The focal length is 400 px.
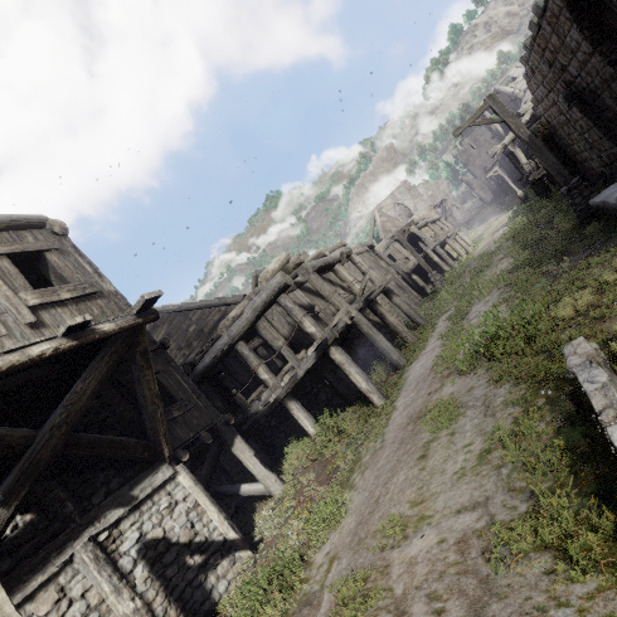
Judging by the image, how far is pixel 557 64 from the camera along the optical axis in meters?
11.7

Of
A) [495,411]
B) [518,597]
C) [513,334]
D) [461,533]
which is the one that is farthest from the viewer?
[513,334]

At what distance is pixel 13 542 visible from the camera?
21.9 feet

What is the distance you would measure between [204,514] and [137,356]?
3.80 m

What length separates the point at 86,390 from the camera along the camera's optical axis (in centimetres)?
744

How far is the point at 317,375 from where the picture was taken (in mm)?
14635

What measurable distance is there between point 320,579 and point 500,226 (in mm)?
37783

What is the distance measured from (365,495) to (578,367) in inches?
168

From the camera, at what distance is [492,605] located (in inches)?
132

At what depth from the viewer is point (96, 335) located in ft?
24.6

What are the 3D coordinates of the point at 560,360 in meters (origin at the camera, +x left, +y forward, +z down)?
(-3.77, 5.90, 0.78)

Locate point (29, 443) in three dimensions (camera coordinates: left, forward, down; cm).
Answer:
(450, 666, 219)

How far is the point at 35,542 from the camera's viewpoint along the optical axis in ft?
22.5

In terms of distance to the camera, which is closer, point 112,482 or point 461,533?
point 461,533

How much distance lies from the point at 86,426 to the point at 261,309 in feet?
18.3

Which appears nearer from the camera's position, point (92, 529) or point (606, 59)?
point (92, 529)

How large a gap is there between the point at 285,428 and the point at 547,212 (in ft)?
51.2

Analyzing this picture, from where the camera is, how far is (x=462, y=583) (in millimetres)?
3776

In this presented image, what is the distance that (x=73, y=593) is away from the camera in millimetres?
6717

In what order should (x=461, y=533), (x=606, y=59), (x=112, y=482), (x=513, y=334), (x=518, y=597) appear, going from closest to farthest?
(x=518, y=597)
(x=461, y=533)
(x=513, y=334)
(x=112, y=482)
(x=606, y=59)

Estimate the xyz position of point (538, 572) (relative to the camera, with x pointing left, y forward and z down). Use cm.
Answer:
(-190, 328, 218)

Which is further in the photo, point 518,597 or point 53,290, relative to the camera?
point 53,290

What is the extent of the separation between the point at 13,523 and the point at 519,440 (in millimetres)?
7978
